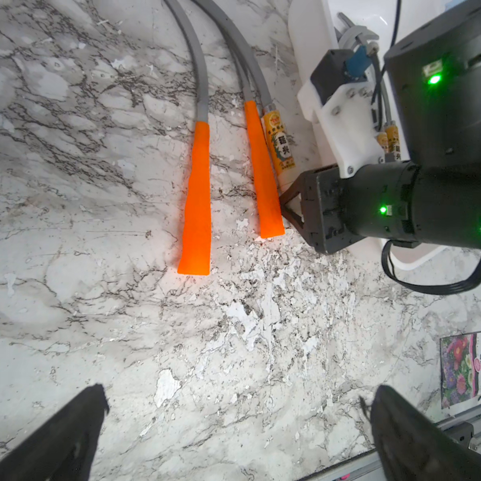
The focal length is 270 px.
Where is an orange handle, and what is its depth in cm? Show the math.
Pixel: (195, 256)
Edges: (193, 274), (209, 130)
Size in pixels = √((209 − 193)² + (274 − 130)²) = 145 px
Actual size ≈ 13.8 cm
Distance from the camera = focal length × actual size / size in pixels = 270 × 13.8 / 145 = 25.7 cm
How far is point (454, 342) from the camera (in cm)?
49.7
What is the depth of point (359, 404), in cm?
37.0
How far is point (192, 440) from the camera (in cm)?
25.9
